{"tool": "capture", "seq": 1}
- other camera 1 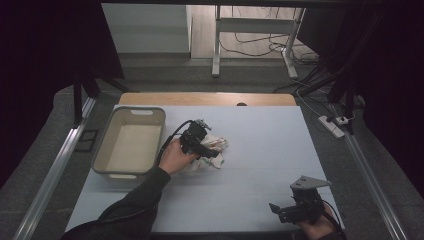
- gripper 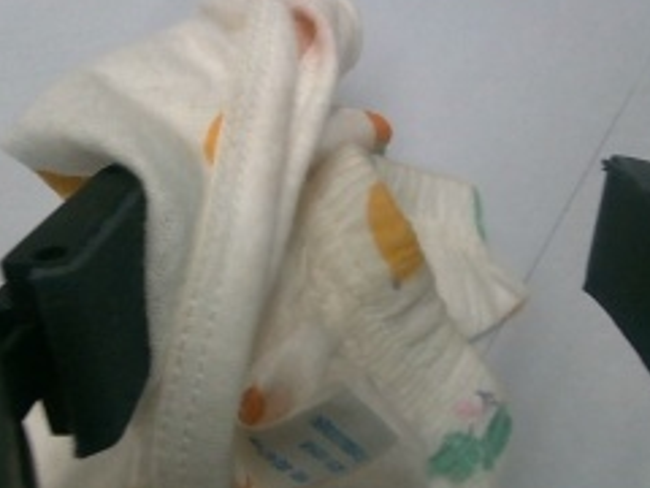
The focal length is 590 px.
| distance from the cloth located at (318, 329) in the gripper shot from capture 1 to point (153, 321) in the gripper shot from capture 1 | 0.028 metres. |
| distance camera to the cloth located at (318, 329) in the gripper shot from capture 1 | 0.100 metres. |
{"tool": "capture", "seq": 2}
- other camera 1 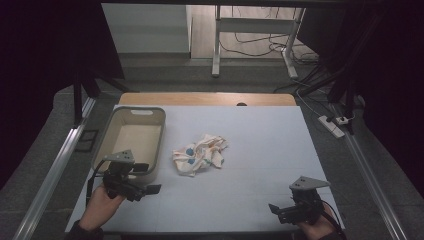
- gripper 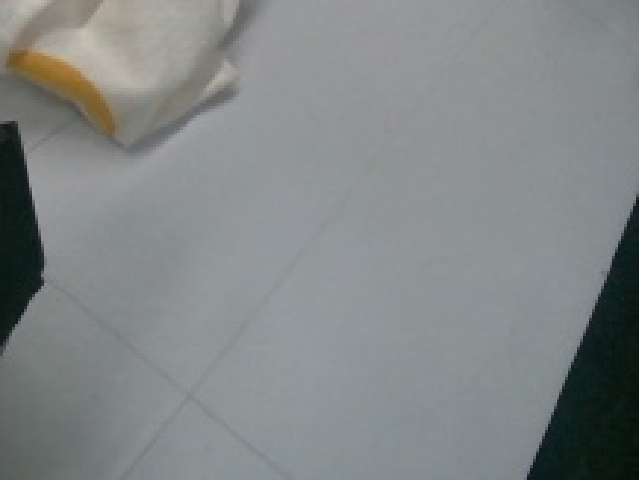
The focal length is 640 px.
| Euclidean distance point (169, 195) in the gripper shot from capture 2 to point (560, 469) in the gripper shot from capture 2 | 0.171 metres. |
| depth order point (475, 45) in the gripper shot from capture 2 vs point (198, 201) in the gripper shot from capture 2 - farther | Point (475, 45) in the gripper shot from capture 2. |
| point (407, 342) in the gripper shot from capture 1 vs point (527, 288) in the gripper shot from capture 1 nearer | Point (407, 342) in the gripper shot from capture 1. |
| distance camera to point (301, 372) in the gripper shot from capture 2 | 0.212 metres. |
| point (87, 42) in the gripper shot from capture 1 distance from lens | 0.170 metres. |
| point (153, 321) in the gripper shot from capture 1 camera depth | 0.086 metres. |
